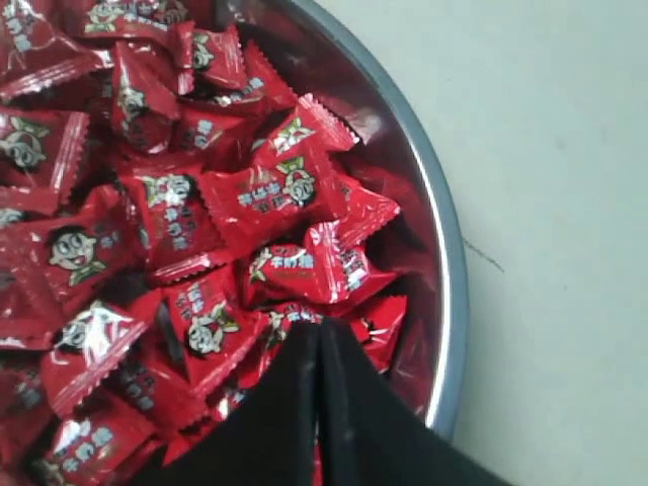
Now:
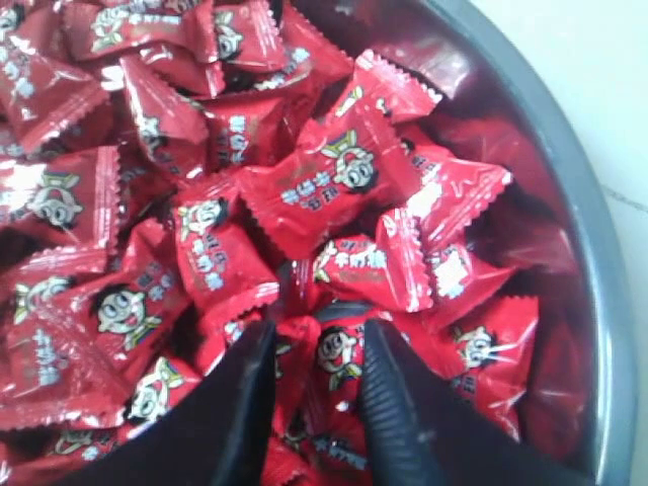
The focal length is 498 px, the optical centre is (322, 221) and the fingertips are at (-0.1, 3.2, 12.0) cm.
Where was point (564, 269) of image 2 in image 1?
[426, 277]
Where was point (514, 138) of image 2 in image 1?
[406, 183]
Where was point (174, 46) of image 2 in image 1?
[159, 46]
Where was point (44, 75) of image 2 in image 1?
[44, 37]
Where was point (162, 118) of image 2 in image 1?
[147, 94]
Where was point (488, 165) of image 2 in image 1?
[385, 198]
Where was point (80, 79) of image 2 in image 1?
[76, 49]
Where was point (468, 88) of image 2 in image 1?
[379, 139]
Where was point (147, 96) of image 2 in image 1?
[136, 75]
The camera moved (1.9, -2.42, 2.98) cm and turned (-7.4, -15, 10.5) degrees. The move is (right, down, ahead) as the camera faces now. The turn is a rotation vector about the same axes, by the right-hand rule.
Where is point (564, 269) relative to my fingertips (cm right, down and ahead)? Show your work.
Match in image 1: (426, 277)
Lens distortion: small
Without the rotation = (426, 277) rotated by (7.4, 15, -10.5) degrees = (576, 180)
Shift in y = 180 - 269 = -89 px
Pixels from centre = 180 - 221 = -41 px
Depth = (focal length * move down - pixels from centre * move ahead) / shift = (498 * (-2.42) - (-41) * 2.98) / (-89) = (-1205.16 - (-122.18)) / (-89) = -1082.98 / (-89) = 12.2 cm
Right of the camera = (x - centre x) * depth / focal length = (564 - 322) * 12.2 / 498 = 5.9 cm
Down from the camera = (y - centre y) * depth / focal length = (269 - 221) * 12.2 / 498 = 1.2 cm
From the fingertips = (right, down, depth) - fingertips = (5.9, 1.2, 12.2) - (-0.1, 3.2, 12.0) = (6.0, -2.0, 0.2) cm
Between the fingers? no
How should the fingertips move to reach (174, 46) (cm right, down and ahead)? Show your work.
Match in image 1: (159, 46)
Lens distortion: small
Without the rotation = (159, 46) rotated by (7.4, 15, -10.5) degrees = (255, 4)
Shift in x = 255 - 174 = 81 px
Pixels from centre = 255 - 322 = -67 px
Depth = (focal length * move right - pixels from centre * move ahead) / shift = (498 * 1.9 - (-67) * 2.98) / 81 = (946.2 - (-199.66)) / 81 = 1145.86 / 81 = 14.1 cm
Right of the camera = (x - centre x) * depth / focal length = (174 - 322) * 14.1 / 498 = -4.2 cm
Down from the camera = (y - centre y) * depth / focal length = (46 - 221) * 14.1 / 498 = -5.0 cm
From the fingertips = (right, down, depth) - fingertips = (-4.2, -5.0, 14.1) - (-0.1, 3.2, 12.0) = (-4.1, -8.2, 2.1) cm
Between the fingers? no
